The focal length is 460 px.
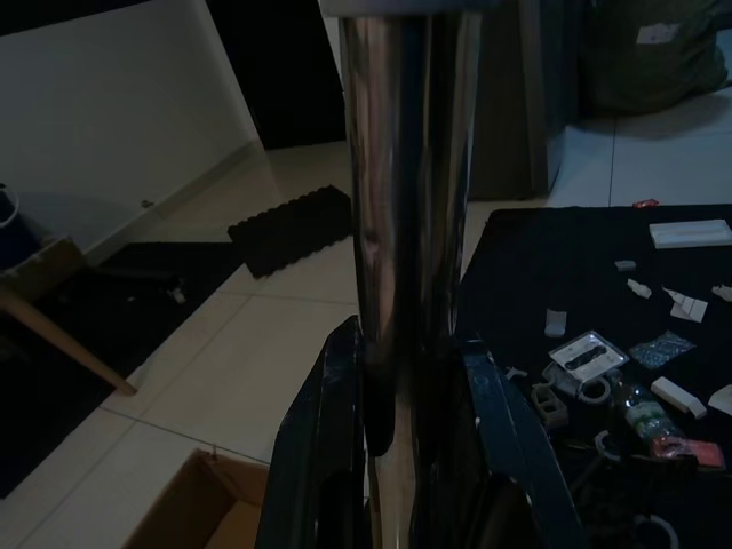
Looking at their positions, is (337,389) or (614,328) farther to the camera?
(614,328)

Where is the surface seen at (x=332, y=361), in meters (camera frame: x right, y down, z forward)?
(-0.007, 0.016, 0.085)

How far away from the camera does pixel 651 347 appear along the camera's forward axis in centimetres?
97.1

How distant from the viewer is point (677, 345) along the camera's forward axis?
0.957 m

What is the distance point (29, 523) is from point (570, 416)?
1.208 m

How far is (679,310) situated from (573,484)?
1.733ft

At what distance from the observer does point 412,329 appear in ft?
0.252

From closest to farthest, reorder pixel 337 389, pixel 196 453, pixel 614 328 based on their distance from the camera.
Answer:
1. pixel 337 389
2. pixel 196 453
3. pixel 614 328

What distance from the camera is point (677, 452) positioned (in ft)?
2.527

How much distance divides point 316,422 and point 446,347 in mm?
27

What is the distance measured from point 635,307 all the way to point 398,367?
1.178 meters

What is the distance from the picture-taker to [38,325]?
1107 mm

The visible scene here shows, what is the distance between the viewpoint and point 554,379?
0.962 metres

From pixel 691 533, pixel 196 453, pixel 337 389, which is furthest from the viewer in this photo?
pixel 196 453

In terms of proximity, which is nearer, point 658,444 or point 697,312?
point 658,444

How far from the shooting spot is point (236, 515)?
0.904 meters

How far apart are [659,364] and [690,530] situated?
13.13 inches

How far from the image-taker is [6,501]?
1.100m

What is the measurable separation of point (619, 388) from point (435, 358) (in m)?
0.960

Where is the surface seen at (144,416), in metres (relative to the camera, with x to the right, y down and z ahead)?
(-0.601, 0.375, 1.220)

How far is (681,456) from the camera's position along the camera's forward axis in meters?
0.768

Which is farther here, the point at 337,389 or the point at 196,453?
the point at 196,453

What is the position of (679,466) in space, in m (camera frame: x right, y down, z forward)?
(0.525, 0.317, 0.762)
